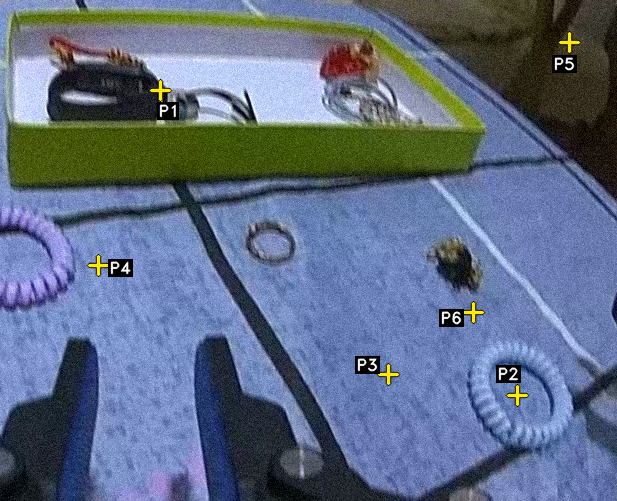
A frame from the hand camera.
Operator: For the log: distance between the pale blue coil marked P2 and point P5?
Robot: about 1074 millimetres
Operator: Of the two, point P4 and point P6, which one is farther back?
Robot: point P6
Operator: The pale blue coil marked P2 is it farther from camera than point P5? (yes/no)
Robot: no
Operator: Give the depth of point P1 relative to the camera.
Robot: about 293 millimetres
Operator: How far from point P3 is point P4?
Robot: about 123 millimetres
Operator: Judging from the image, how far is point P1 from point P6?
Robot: about 201 millimetres
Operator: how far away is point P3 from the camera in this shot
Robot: about 216 millimetres
